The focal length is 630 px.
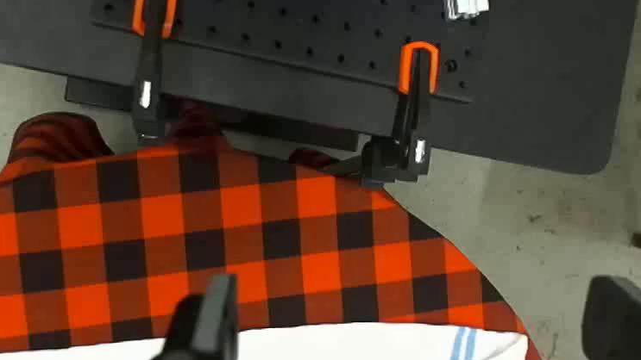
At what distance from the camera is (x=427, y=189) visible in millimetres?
1454

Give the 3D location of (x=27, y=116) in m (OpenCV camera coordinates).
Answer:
(-0.598, -0.129, 1.276)

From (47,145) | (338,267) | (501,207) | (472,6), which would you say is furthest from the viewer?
(501,207)

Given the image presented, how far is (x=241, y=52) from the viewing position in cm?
48.3

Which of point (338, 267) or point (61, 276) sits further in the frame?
point (338, 267)

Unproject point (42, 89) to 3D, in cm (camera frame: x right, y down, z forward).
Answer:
(-56.6, -18.5, 128.2)

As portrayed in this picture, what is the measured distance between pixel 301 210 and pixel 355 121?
176 mm

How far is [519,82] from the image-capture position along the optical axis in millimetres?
539

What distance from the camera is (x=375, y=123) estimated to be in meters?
0.517

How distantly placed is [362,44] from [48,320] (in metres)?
0.400

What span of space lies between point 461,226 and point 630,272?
0.456m

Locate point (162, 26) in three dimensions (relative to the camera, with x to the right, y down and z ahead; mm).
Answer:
(-114, -111, 462)

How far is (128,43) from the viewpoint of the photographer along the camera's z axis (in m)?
0.475

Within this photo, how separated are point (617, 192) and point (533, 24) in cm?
115.9

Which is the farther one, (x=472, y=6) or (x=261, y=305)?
(x=261, y=305)

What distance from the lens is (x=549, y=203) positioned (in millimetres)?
1516

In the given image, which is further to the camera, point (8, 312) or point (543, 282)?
point (543, 282)

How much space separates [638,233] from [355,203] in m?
1.159

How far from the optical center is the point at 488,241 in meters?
1.485

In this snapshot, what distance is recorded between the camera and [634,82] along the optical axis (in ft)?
5.157

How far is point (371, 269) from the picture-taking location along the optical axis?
679mm

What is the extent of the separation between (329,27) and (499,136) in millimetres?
168

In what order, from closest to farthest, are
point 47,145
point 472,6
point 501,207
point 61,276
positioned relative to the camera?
point 472,6 → point 61,276 → point 47,145 → point 501,207
